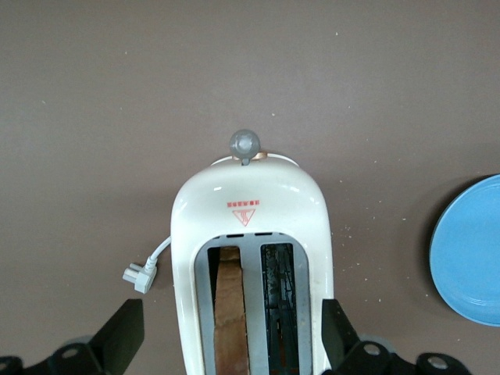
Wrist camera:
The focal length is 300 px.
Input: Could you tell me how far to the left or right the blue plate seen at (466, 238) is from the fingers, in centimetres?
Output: About 28.5 cm to the right, I think.
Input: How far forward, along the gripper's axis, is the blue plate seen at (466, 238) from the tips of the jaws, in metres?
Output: The blue plate seen at (466, 238) is 0.222 m ahead.
